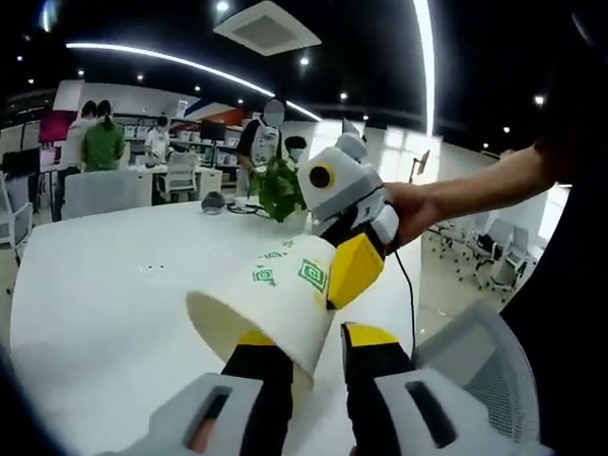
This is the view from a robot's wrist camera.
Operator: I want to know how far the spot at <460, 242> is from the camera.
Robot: About 322.3 centimeters.
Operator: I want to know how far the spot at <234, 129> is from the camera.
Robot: About 546.4 centimeters.
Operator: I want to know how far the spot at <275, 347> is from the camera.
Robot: About 8.4 centimeters.
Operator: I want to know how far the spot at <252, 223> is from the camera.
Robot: About 96.1 centimeters.
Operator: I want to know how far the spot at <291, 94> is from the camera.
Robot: About 460.3 centimeters.
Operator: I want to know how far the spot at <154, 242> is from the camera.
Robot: About 59.3 centimeters.
